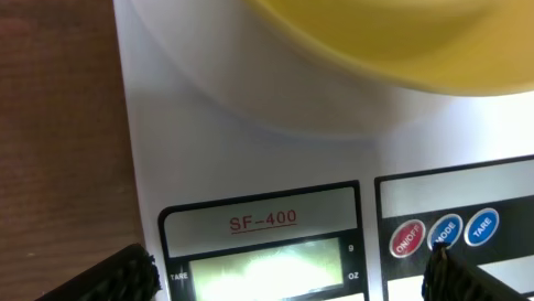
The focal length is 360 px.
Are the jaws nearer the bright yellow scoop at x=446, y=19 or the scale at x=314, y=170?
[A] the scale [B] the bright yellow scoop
A
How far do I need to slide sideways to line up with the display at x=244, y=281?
left by 1.6 cm
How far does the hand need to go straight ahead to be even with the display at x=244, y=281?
1.8 cm
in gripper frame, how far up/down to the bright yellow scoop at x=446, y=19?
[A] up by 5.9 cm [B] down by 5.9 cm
A
